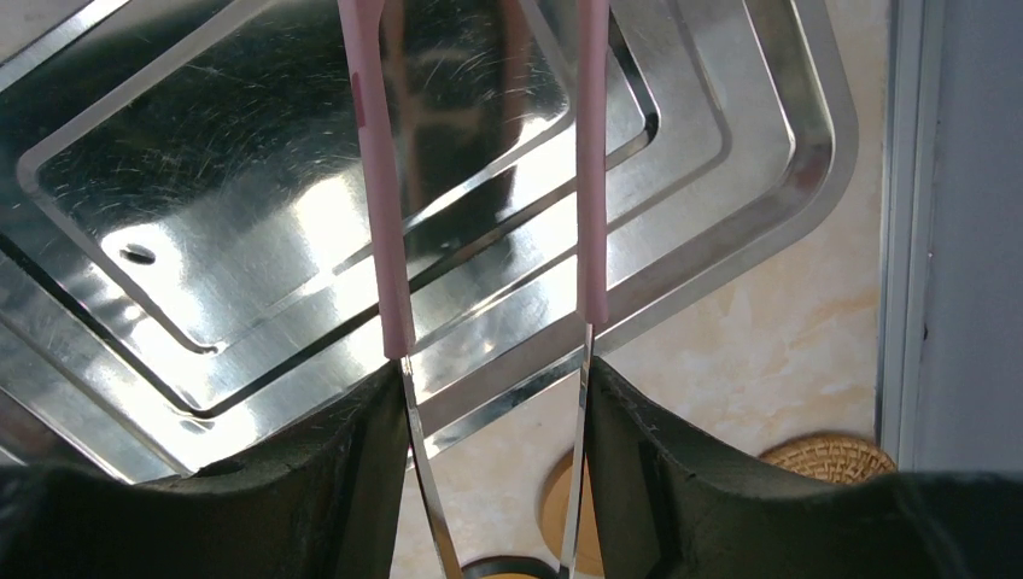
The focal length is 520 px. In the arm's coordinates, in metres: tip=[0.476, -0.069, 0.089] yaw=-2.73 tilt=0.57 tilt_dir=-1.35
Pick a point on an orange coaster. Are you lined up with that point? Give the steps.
Orange coaster: at (559, 479)
Spot straight below the gripper: (481, 295)
Error right in the image ≈ 0.035 m
Error up in the image ≈ -0.092 m
Image right, in the arm's axes = (cos(yaw), sin(yaw)) = (cos(-2.73), sin(-2.73)) = (-0.916, -0.400)
Image up, in the arm's axes = (-sin(yaw), cos(yaw)) = (0.400, -0.916)
Move = error right × image right + error up × image up = 0.035 × (-0.916, -0.400) + (-0.092) × (0.400, -0.916) = (-0.069, 0.070) m
Target = tip + move = (0.476, -0.069) + (-0.069, 0.070) = (0.407, 0.001) m
Length of the move = √((-0.069)² + 0.070²) = 0.098 m
Lined up (within 0.02 m)? 0.098 ≥ 0.02, so no
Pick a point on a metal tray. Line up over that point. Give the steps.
Metal tray: at (190, 328)
Spot straight below the gripper: (481, 295)
Error right in the image ≈ -0.112 m
Error up in the image ≈ -0.010 m
Image right, in the arm's axes = (cos(yaw), sin(yaw)) = (cos(-2.73), sin(-2.73)) = (-0.916, -0.400)
Image up, in the arm's axes = (-sin(yaw), cos(yaw)) = (0.400, -0.916)
Move = error right × image right + error up × image up = -0.112 × (-0.916, -0.400) + (-0.010) × (0.400, -0.916) = (0.099, 0.054) m
Target = tip + move = (0.476, -0.069) + (0.099, 0.054) = (0.575, -0.015) m
Length of the move = √(0.099² + 0.054²) = 0.113 m
Lined up before the move (within 0.02 m)? 0.113 ≥ 0.02, so no
